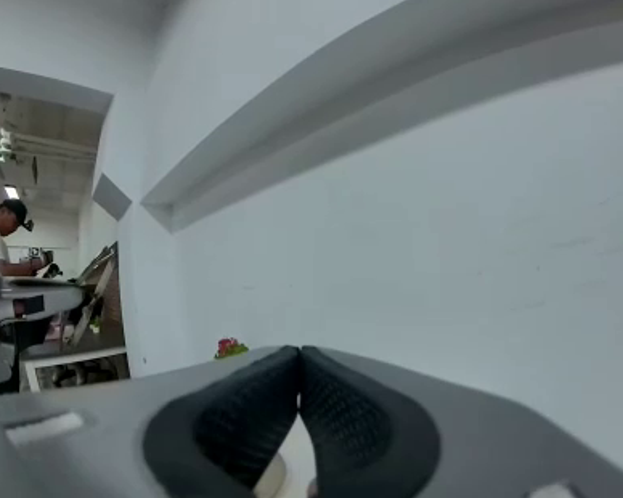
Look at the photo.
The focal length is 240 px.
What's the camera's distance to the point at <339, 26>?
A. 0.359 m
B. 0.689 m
A. 0.359 m
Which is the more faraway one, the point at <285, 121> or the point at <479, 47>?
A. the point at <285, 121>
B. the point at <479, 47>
A. the point at <285, 121>
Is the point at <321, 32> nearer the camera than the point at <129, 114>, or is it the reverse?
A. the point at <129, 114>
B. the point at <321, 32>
B. the point at <321, 32>
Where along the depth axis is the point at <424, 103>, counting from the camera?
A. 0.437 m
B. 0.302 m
A. 0.437 m
